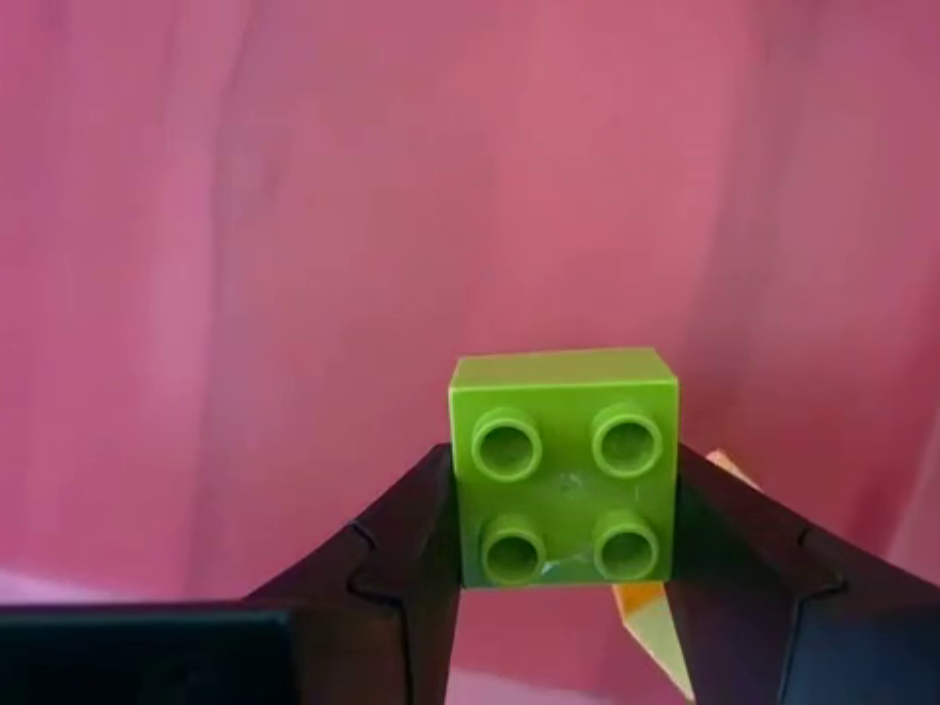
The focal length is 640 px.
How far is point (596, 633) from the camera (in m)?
0.140
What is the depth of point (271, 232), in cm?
13.0
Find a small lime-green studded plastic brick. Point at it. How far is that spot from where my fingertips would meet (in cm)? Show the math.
Where the fingertips would meet: at (561, 469), depth ≈ 11.0 cm
Small lime-green studded plastic brick: at (561, 414), depth ≈ 8.7 cm
Forward = object depth - fingertip depth = 8.7 - 11.0 = -2.3 cm
Right of the fingertips ≈ -0.2 cm
Down from the fingertips ≈ -1.1 cm
Total distance = √(forward² + right² + down²) = √((-2.3)² + (-0.2)² + (-1.1)²) = 2.6 cm
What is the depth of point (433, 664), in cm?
7.7
